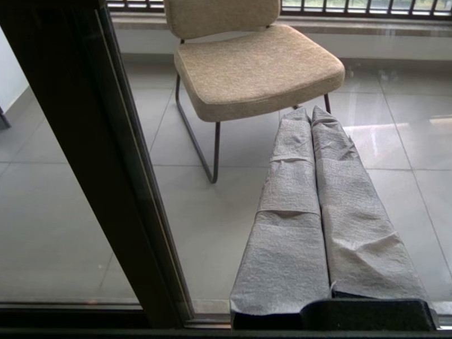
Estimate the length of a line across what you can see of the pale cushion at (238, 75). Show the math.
Real size ~ 59.0 cm
Edges: (185, 86), (334, 56)
Size in the image = sqrt((334 - 185)**2 + (86 - 56)**2) = 152 px
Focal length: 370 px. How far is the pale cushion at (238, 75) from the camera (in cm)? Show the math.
Depth = focal length * real size / size in the image = 370 * 59.0 / 152 = 143.6 cm
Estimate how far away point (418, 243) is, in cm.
131.6
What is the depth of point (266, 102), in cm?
131.3
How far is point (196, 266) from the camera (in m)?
1.233
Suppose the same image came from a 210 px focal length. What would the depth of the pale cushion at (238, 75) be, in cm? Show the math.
Depth = focal length * real size / size in the image = 210 * 59.0 / 152 = 81.5 cm
